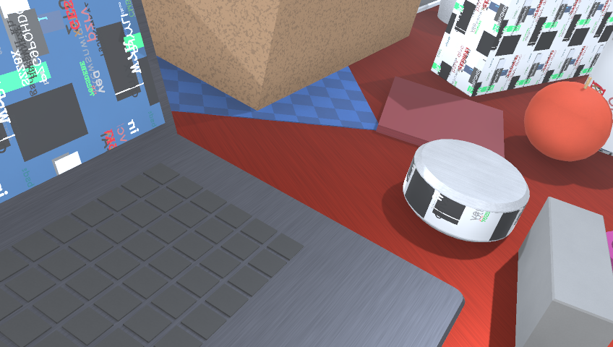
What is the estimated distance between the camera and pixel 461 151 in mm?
459

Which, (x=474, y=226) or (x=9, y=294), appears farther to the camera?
(x=474, y=226)

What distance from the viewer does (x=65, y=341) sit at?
0.278m

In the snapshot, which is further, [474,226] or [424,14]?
[424,14]

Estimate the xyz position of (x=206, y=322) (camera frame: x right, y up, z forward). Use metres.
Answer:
(-0.049, -0.073, 0.304)

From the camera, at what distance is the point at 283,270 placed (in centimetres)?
34.8

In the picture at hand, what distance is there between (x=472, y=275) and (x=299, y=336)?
0.467 feet

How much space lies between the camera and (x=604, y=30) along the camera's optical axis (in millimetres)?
725

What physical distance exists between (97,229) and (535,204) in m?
0.330

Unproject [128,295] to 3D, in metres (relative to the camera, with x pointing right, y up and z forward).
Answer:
(-0.088, -0.060, 0.307)

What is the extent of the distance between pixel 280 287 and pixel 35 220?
137 mm

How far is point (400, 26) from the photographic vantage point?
69.8 centimetres

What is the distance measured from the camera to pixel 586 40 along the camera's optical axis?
0.712m

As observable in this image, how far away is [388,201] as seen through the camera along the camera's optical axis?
448 mm

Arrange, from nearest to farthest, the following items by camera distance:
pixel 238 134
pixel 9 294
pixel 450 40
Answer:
1. pixel 9 294
2. pixel 238 134
3. pixel 450 40

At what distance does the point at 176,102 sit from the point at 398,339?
10.52 inches

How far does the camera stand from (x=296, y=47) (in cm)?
51.4

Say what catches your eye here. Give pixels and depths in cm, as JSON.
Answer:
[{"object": "can", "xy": [465, 190], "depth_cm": 41.6}, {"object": "tile", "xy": [439, 117], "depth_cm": 56.2}]
